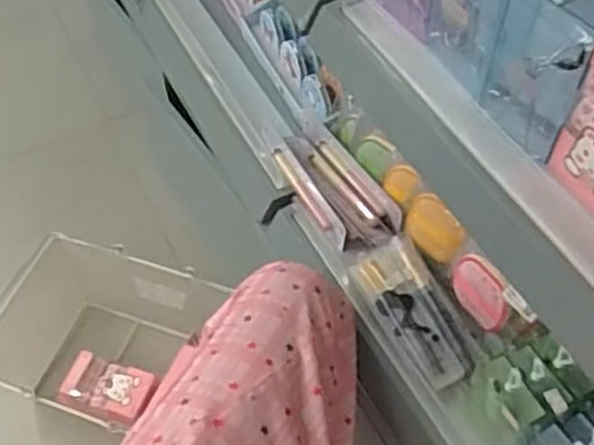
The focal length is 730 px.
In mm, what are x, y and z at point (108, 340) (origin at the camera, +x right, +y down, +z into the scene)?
(-311, 196, 1214)

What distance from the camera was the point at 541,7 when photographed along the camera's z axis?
20.37 inches

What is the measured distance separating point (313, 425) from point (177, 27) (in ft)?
2.06

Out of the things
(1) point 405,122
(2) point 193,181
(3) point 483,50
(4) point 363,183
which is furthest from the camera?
(2) point 193,181

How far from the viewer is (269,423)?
1.918 ft

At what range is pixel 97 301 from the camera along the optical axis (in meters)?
1.20

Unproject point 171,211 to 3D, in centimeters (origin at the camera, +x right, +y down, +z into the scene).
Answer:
(-22.5, -2.0, 131.3)

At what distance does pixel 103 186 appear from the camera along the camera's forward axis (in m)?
1.42

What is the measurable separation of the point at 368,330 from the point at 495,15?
1.108 feet

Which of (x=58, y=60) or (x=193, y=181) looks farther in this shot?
(x=58, y=60)

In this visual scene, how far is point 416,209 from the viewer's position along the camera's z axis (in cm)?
76.4

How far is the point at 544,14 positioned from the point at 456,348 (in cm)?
34.4

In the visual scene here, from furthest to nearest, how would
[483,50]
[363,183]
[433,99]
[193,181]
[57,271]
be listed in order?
[193,181], [57,271], [363,183], [433,99], [483,50]

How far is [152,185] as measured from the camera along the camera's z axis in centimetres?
135.4

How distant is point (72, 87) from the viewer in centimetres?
159.7

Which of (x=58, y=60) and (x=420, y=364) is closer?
(x=420, y=364)

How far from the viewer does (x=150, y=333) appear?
120.1 centimetres

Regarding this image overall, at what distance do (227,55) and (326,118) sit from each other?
0.23 metres

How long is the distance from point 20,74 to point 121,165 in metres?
0.50

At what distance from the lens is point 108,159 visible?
1.44 meters

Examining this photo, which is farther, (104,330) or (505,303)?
(104,330)

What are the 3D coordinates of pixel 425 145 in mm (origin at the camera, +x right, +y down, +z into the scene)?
(120, -72, 687)

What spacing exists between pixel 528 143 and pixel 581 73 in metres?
0.09
